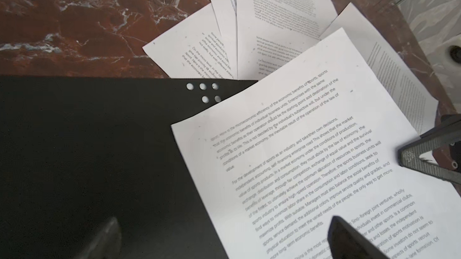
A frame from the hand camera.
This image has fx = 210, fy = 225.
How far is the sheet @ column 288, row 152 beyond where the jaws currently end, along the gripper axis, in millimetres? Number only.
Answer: 106
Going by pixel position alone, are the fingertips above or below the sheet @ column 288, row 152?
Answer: below
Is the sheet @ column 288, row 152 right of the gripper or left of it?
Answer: right
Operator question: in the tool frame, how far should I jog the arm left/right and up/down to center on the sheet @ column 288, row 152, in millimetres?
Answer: 66 right, then 43 down
